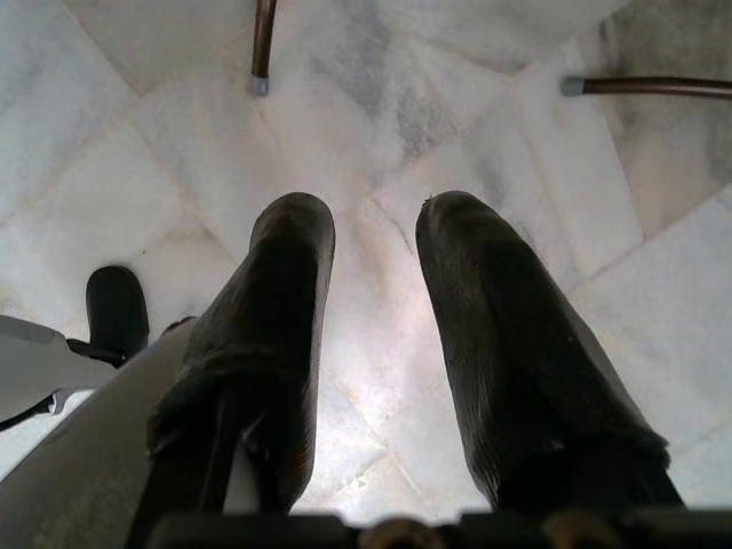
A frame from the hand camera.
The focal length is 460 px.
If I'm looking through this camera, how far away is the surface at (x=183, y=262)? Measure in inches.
The depth is 24.1 in.
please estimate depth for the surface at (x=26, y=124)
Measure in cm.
Approximately 59.8 cm.
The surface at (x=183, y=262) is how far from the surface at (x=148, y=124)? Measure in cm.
Just about 19.0 cm.
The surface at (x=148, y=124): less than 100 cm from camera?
Yes
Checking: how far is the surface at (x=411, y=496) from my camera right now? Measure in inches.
The depth is 26.2 in.
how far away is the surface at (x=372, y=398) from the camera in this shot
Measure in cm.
The camera is 65.3 cm from the surface at (x=372, y=398).
